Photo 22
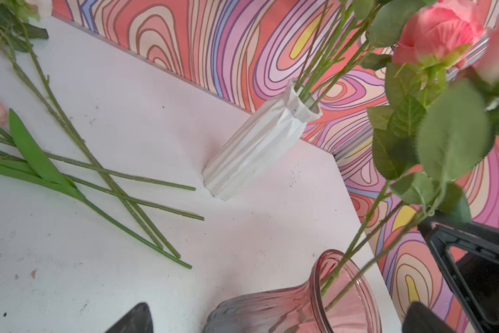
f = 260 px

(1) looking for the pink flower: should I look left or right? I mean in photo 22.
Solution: right
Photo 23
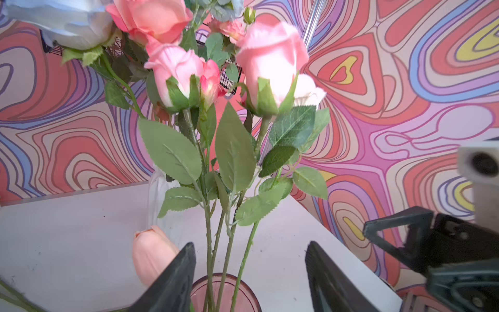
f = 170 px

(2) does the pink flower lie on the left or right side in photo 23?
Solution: left
